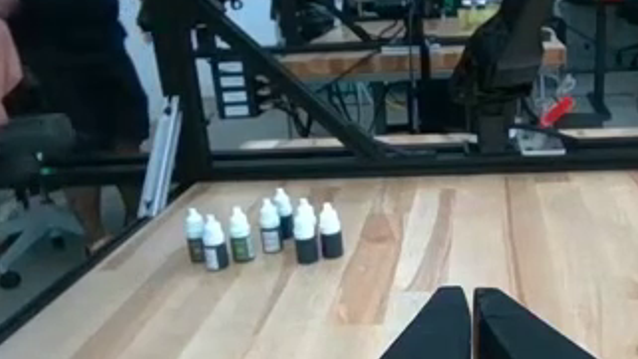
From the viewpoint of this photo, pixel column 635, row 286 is 45.4 cm away.
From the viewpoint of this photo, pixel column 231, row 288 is 53.7 cm away.
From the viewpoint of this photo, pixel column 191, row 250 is 59.8 cm away.
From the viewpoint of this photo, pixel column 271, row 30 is 261.3 cm away.
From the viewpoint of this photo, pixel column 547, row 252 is 52.8 cm away.
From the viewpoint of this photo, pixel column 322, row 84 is 181.8 cm away.
